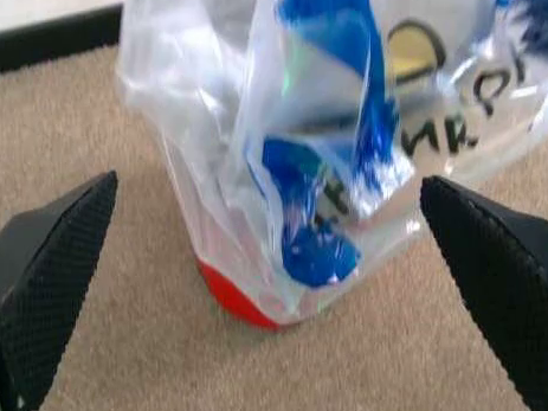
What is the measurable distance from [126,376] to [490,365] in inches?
14.54

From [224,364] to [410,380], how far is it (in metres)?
0.186

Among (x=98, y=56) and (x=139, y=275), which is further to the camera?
(x=98, y=56)

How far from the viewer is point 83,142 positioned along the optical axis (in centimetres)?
49.6

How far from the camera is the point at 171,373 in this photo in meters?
0.379

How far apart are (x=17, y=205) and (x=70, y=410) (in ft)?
0.686

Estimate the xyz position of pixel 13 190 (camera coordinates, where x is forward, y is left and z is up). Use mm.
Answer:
(453, 326, 14)

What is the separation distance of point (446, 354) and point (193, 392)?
260 mm

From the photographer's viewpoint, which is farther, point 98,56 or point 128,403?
point 98,56

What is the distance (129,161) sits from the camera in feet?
1.609

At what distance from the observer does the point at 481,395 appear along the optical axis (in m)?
0.405

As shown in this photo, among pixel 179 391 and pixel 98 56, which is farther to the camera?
pixel 98 56

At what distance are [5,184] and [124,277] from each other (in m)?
0.193

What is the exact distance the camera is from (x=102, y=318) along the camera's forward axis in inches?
15.62

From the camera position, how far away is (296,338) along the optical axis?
410 millimetres

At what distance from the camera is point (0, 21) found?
0.491m

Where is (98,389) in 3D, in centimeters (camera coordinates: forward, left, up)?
(36.5, 17.0, -13.4)

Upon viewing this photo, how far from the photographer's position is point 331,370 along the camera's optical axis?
399 millimetres

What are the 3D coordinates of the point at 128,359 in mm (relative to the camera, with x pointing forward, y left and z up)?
(382, 147, -116)

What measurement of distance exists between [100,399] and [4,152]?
0.961 feet

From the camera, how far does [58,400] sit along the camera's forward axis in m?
0.356
